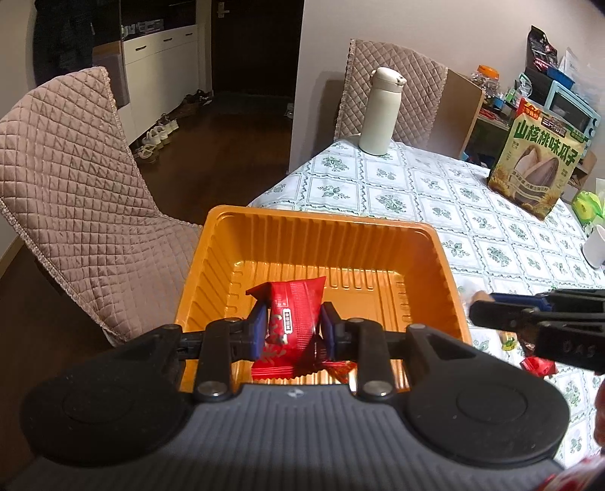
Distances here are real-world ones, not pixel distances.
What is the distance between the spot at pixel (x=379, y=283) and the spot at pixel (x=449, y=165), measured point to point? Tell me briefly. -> 43.4 cm
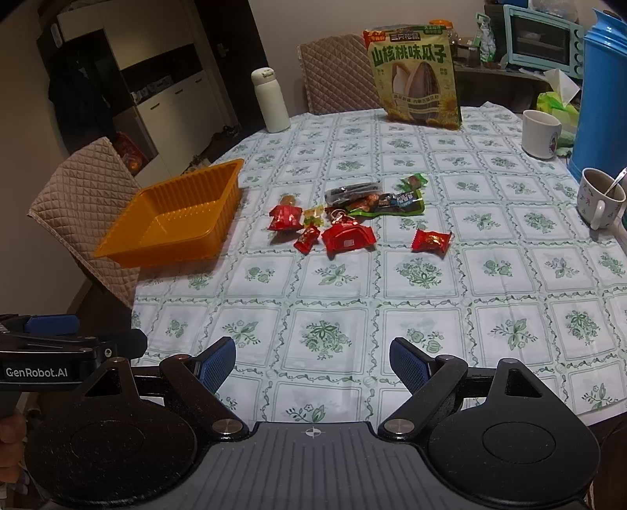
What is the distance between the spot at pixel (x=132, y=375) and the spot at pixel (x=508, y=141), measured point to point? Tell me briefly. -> 71.3 cm
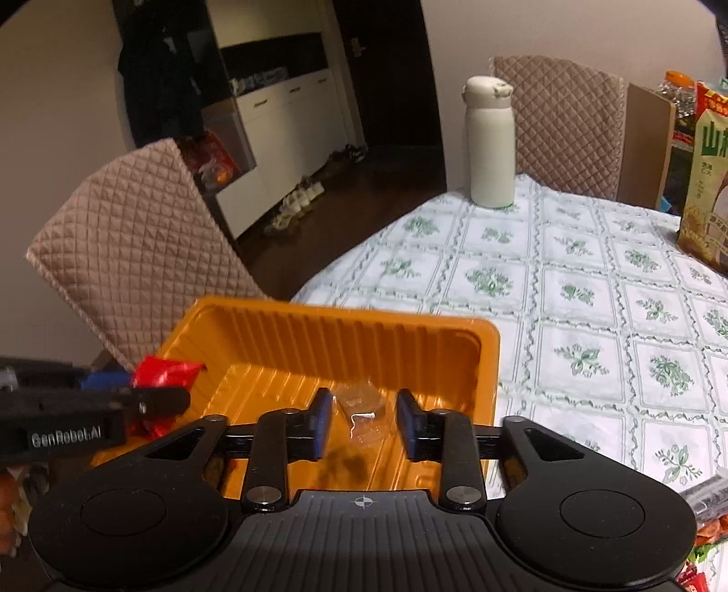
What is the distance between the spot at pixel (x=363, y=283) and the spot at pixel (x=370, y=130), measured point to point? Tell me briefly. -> 296.8 cm
